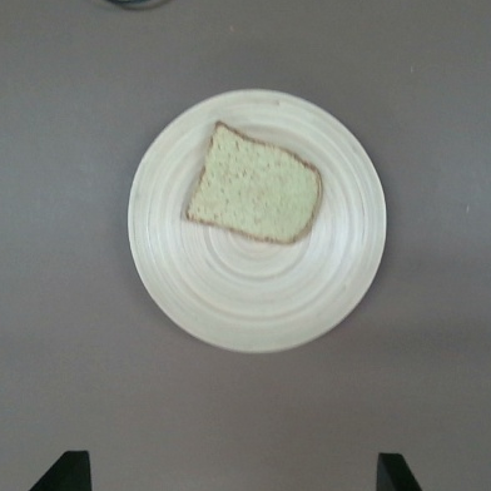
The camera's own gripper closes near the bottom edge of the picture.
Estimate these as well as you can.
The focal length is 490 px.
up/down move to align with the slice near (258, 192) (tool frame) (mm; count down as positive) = -150
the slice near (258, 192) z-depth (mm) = 564
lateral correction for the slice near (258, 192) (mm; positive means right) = 3
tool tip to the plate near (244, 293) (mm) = 442
